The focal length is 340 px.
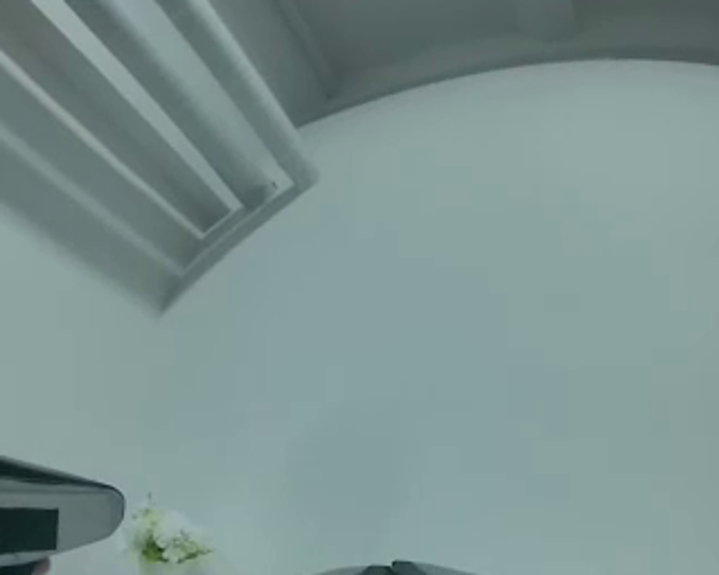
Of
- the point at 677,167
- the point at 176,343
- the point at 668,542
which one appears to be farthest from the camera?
the point at 176,343

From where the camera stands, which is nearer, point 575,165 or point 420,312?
point 420,312

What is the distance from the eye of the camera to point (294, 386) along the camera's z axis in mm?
653

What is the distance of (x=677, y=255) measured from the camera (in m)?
0.463

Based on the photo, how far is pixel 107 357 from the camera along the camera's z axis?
0.951m

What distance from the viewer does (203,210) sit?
133.1 centimetres

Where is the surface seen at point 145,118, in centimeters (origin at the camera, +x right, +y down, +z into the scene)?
(-68.8, -58.2, 105.0)

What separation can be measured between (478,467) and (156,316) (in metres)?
1.144

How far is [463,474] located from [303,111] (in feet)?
6.448

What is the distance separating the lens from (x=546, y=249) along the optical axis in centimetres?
58.6

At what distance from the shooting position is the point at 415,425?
19.35 inches

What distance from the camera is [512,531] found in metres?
0.333

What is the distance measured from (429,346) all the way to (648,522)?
0.425 meters

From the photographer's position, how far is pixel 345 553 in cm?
40.5

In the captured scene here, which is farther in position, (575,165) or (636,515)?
(575,165)

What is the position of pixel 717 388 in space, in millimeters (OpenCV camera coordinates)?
(502, 102, 315)

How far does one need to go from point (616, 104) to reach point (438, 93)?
0.591 meters

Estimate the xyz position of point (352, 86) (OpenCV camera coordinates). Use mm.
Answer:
(-57, -1191, 2017)

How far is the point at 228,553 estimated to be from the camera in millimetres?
486

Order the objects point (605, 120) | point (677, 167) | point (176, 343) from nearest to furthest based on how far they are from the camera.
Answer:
point (677, 167) → point (605, 120) → point (176, 343)

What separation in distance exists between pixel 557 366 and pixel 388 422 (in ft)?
0.924

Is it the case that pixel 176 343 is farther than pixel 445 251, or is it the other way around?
pixel 176 343

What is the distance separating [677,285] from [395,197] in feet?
2.101
